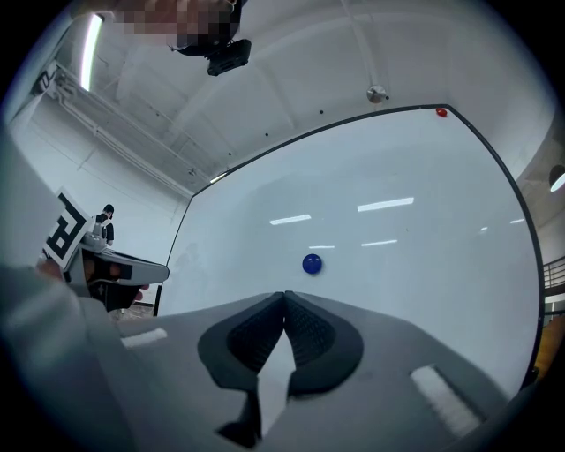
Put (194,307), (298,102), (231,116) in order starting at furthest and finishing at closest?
1. (231,116)
2. (298,102)
3. (194,307)

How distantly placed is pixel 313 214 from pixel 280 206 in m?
0.08

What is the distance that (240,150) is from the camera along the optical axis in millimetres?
2479

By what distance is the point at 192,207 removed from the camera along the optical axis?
0.64 metres

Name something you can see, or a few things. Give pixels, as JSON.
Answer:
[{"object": "red magnet", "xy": [440, 112]}]

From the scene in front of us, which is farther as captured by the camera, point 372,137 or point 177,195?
point 177,195

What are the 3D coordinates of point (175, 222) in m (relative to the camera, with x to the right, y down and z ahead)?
(-2.422, -0.060, 2.537)

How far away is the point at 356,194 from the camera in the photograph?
0.20 m

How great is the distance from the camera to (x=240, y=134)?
7.122 feet

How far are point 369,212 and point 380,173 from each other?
77mm

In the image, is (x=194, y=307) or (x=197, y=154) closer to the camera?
(x=194, y=307)

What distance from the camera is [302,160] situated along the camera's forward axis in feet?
0.99

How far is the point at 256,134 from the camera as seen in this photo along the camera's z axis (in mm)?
2158

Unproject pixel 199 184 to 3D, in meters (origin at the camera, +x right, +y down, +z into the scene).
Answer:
(-1.965, -0.957, 2.771)

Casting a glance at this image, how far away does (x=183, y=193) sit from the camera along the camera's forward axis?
2402mm

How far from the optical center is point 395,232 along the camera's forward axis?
0.15 meters

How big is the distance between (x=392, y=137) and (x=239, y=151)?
9.491 feet

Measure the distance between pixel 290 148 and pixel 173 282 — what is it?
0.68 meters
